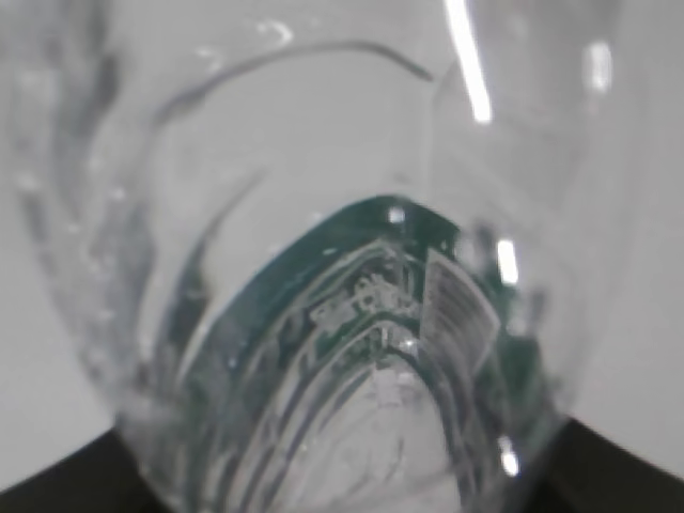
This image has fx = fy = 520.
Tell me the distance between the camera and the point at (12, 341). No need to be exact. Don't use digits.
three hundred twenty millimetres
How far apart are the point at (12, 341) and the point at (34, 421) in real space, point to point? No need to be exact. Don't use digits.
seventy millimetres
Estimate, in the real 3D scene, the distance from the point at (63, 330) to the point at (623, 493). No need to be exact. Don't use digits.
three hundred fifty-nine millimetres
